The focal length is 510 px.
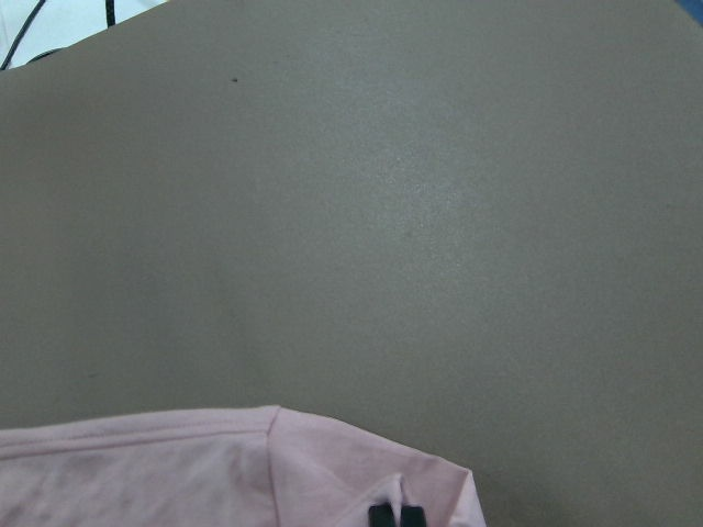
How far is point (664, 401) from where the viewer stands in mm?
181

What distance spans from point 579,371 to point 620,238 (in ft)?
0.192

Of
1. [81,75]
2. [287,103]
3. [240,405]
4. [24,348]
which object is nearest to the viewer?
[240,405]

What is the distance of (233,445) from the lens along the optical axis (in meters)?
0.195

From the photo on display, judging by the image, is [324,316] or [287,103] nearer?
[324,316]

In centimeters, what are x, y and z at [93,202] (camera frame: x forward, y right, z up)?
(24.9, -12.7, 2.9)

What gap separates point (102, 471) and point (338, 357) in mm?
102

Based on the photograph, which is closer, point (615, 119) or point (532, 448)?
point (532, 448)

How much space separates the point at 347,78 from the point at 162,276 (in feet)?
0.437

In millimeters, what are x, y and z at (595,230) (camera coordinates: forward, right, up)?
(209, 100, 13)

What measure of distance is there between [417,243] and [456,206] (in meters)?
0.024

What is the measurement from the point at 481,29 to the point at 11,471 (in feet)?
0.959

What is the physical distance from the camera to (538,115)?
0.768 ft

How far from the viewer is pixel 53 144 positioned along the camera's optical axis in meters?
0.267

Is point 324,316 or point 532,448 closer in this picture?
point 532,448

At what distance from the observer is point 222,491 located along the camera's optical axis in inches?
7.44

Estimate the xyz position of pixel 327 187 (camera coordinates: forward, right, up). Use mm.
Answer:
(235, -12, 35)

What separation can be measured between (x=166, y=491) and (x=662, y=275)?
0.208 metres

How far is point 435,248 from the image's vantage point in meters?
0.216

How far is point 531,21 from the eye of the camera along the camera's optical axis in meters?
0.256

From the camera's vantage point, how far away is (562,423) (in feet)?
0.600

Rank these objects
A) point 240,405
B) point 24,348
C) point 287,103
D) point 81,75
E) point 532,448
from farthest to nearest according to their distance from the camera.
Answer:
point 81,75 > point 287,103 > point 24,348 > point 240,405 > point 532,448

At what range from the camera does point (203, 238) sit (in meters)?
0.233
